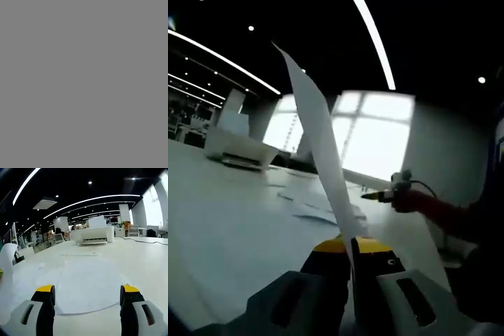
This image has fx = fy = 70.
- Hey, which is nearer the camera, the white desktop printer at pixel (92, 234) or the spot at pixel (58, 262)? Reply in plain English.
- Checking the white desktop printer at pixel (92, 234) against the spot at pixel (58, 262), the one with less depth is the spot at pixel (58, 262).
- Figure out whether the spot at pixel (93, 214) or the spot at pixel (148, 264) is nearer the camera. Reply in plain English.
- The nearer to the camera, of the spot at pixel (148, 264) and the spot at pixel (93, 214), is the spot at pixel (148, 264).
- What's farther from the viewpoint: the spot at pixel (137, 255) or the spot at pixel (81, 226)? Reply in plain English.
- Between the spot at pixel (81, 226) and the spot at pixel (137, 255), the one that lies farther from the camera is the spot at pixel (81, 226).
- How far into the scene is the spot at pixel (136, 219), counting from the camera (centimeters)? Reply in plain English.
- The estimated depth of the spot at pixel (136, 219) from the camera is 402.8 centimetres.
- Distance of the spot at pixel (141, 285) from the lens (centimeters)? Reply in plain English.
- Along the camera's viewing axis, the spot at pixel (141, 285) is 13.7 centimetres out.
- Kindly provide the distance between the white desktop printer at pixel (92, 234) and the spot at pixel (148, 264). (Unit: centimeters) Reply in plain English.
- distance from the white desktop printer at pixel (92, 234) to the spot at pixel (148, 264) is roughly 56.5 centimetres
